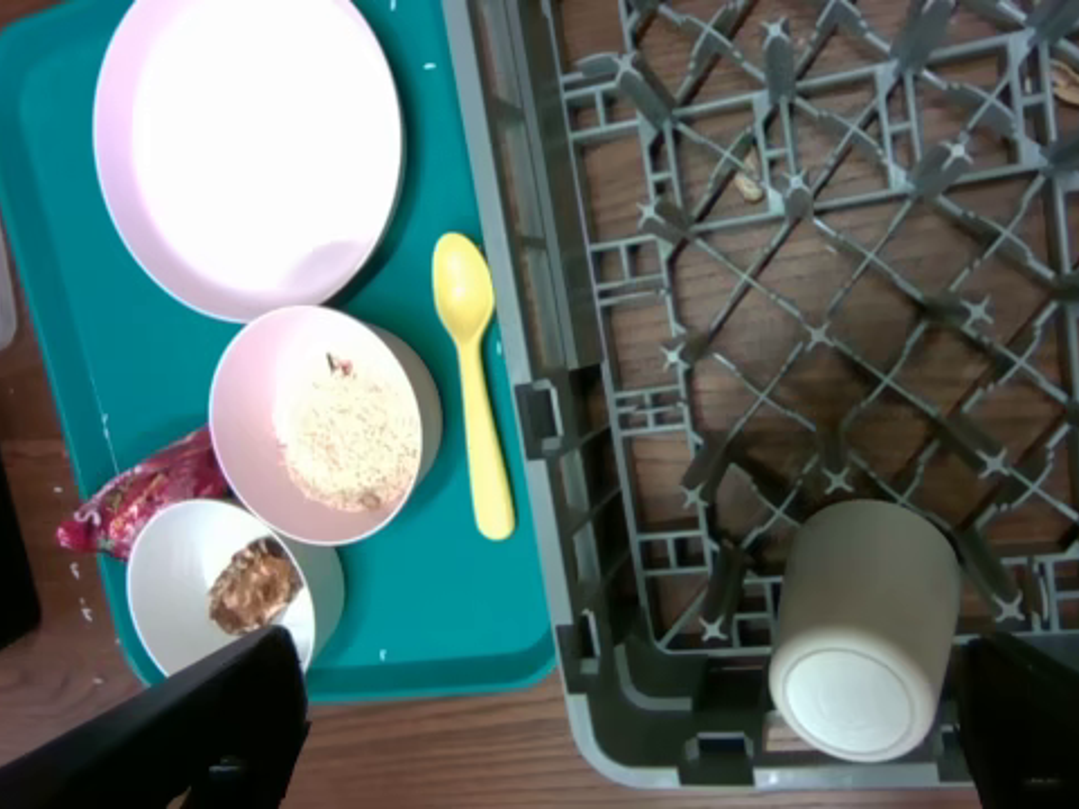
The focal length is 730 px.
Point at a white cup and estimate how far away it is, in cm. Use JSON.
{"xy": [873, 571], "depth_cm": 27.3}
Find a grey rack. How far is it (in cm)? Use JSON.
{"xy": [1019, 268], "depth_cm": 31.1}
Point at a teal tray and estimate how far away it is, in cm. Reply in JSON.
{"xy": [443, 632], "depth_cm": 41.3}
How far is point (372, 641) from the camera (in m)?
0.425
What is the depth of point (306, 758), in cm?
45.2
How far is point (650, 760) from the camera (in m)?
0.288
